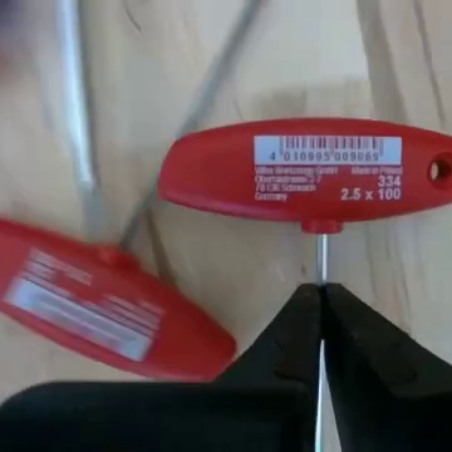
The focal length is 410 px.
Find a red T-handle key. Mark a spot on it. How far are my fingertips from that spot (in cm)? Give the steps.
Where the fingertips would meet: pixel (322, 297), depth ≈ 10.9 cm
Red T-handle key: pixel (319, 171), depth ≈ 8.9 cm
Forward = object depth - fingertip depth = 8.9 - 10.9 = -2.0 cm
Right of the fingertips ≈ -0.2 cm
Down from the fingertips ≈ -3.1 cm
Straight-line distance = sqrt(forward^2 + right^2 + down^2) = sqrt((-2.0)^2 + (-0.2)^2 + (-3.1)^2) = 3.7 cm
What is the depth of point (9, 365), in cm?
11.0
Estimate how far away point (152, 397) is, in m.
0.04
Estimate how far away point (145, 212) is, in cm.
11.2
